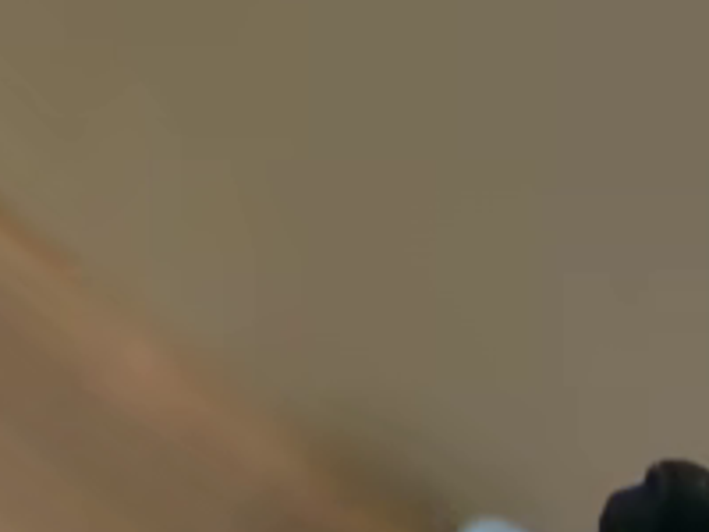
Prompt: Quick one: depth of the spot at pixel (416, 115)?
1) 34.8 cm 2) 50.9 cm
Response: 2)

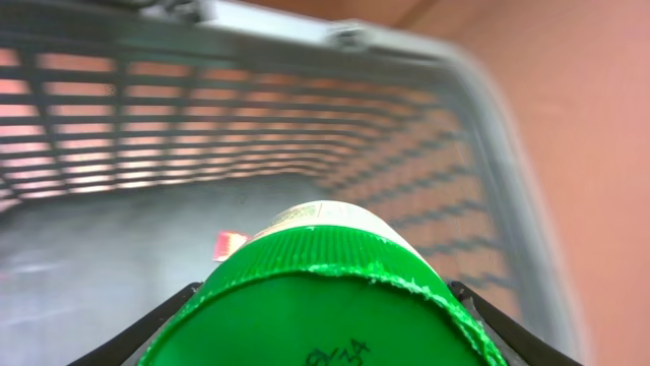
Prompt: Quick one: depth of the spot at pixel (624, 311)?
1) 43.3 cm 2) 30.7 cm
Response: 1)

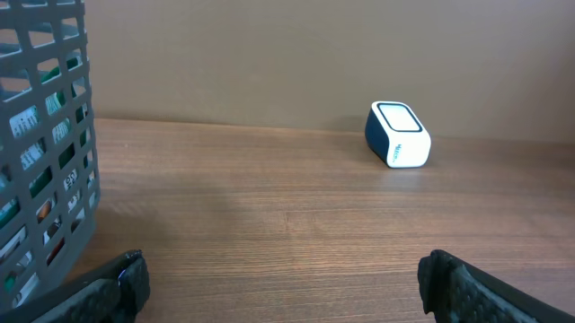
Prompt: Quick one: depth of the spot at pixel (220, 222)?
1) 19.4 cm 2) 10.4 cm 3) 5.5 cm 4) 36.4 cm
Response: 4)

